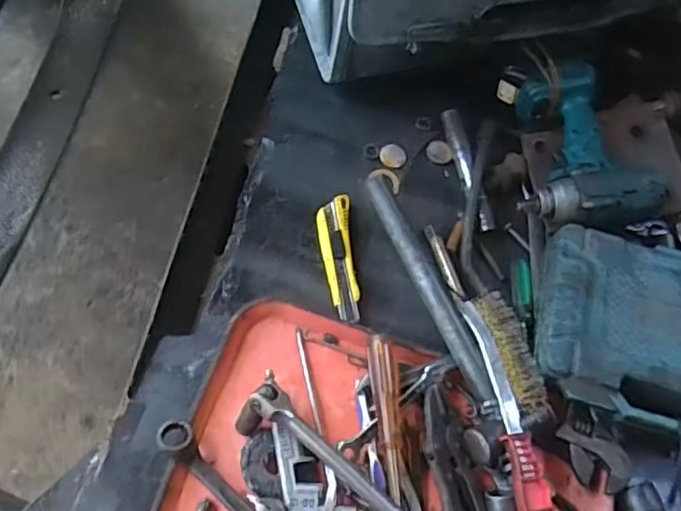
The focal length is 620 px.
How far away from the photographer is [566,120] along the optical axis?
719 mm

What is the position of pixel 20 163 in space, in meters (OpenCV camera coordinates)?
(-0.375, -0.107, 0.719)

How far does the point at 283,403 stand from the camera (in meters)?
0.544

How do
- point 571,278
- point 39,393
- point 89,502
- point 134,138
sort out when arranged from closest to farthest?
point 89,502 < point 571,278 < point 39,393 < point 134,138

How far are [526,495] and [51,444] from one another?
998 mm

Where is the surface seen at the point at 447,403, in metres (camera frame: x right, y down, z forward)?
(0.105, 0.145, 0.603)

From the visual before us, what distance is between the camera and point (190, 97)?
1.390 metres

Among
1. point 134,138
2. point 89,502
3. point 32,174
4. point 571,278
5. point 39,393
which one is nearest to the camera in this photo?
point 89,502

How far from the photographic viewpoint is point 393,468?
0.560 metres

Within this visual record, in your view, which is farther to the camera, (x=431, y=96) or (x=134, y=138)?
(x=134, y=138)

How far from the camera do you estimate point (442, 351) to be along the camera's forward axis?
63.2 cm

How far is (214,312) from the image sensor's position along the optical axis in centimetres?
63.2

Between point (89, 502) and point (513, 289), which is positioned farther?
point (513, 289)

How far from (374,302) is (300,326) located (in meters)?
0.090

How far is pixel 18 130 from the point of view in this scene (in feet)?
2.426

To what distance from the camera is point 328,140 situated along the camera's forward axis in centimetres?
73.8

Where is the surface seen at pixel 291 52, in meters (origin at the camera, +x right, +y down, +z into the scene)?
(-0.063, -0.259, 0.786)

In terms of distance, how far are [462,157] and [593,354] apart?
27.5 centimetres

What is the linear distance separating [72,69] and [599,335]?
701 millimetres

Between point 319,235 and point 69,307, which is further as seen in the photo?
point 69,307

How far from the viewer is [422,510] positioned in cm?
56.5

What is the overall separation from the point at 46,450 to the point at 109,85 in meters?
0.802

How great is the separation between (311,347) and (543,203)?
29.3 centimetres
